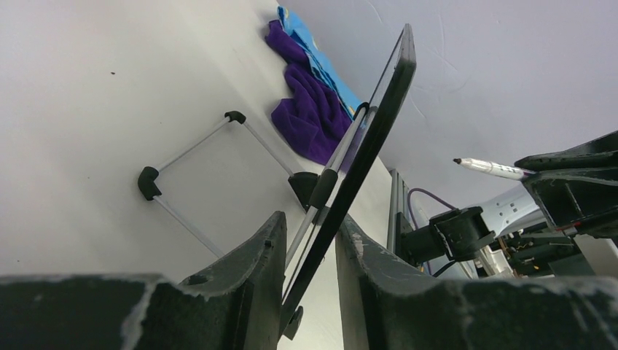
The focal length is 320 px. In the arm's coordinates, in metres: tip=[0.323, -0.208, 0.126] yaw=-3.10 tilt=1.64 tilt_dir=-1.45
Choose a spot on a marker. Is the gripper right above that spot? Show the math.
Marker: pixel (514, 173)
Where the gripper would land: (170, 293)
Offset right in the picture ~ 0.141 m
Offset up in the picture ~ 0.079 m
Picture right, in the arm's axes = (cos(yaw), sin(yaw)) = (cos(-3.10), sin(-3.10)) = (-0.999, -0.042)
Picture up, in the arm's axes = (-sin(yaw), cos(yaw)) = (0.042, -0.999)
Move = offset right * picture right + offset up * picture up = 0.141 * (-0.999, -0.042) + 0.079 * (0.042, -0.999) = (-0.138, -0.085) m
New position = tip + move = (0.323, -0.208) + (-0.138, -0.085) = (0.185, -0.293) m
Length of the move = sqrt((-0.138)**2 + (-0.085)**2) = 0.162 m
Lined up (within 0.02 m)? 0.162 >= 0.02, so no
